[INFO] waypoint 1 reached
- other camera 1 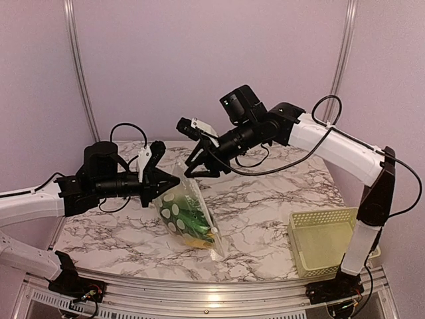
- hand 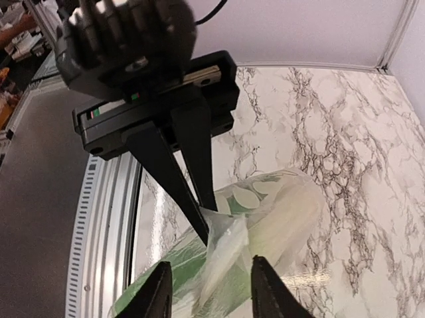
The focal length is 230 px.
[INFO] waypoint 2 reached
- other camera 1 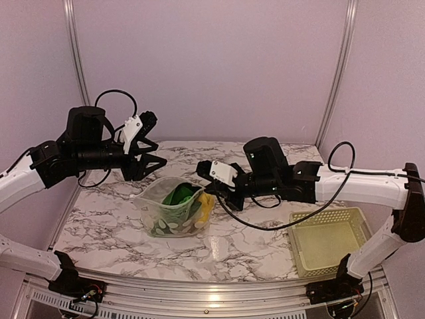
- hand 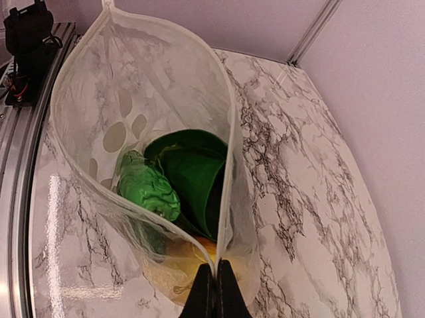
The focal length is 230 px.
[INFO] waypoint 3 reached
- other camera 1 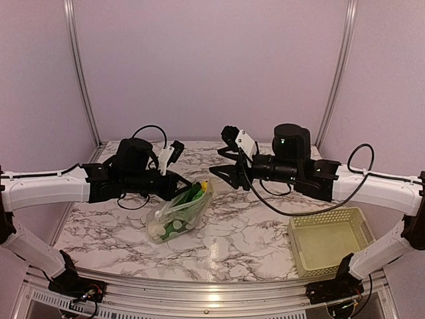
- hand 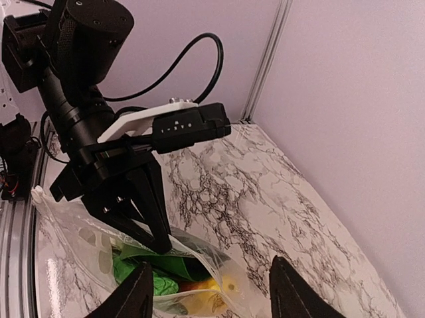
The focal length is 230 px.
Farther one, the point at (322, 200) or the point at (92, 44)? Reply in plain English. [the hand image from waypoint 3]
Of the two, the point at (322, 200) and the point at (92, 44), the farther is the point at (322, 200).
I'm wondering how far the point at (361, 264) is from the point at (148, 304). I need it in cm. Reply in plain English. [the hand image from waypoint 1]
Measured point to point, the point at (148, 304) and the point at (361, 264) are 40.2cm apart.
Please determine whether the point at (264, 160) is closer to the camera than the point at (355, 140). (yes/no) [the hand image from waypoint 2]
yes
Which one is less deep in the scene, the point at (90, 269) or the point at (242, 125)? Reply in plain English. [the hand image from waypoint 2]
Weighing the point at (90, 269) against the point at (242, 125) for camera distance, the nearer is the point at (90, 269).
